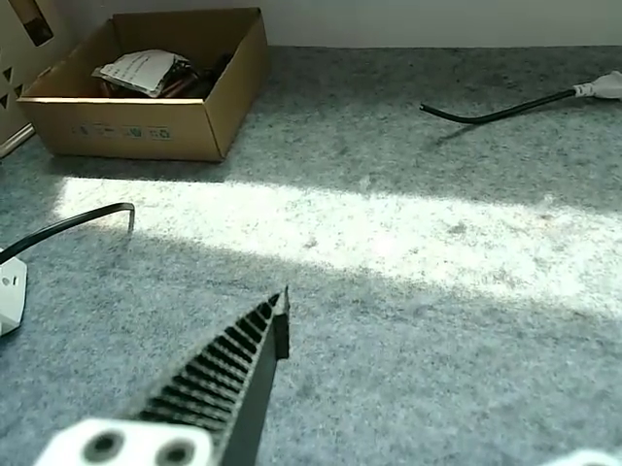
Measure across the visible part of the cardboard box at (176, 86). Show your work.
Physical size ~ 18.3 cm
Opposite edges: (22, 94), (262, 83)
Size in pixels = sqrt((262 - 22)**2 + (94 - 83)**2) = 240 px
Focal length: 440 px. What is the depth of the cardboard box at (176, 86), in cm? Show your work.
Depth = focal length * physical size / size in pixels = 440 * 18.3 / 240 = 33.5 cm
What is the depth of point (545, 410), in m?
0.184
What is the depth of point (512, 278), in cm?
23.0
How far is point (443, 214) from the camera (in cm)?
26.5
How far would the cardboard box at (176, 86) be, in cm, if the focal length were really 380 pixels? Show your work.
Depth = focal length * physical size / size in pixels = 380 * 18.3 / 240 = 29.0 cm
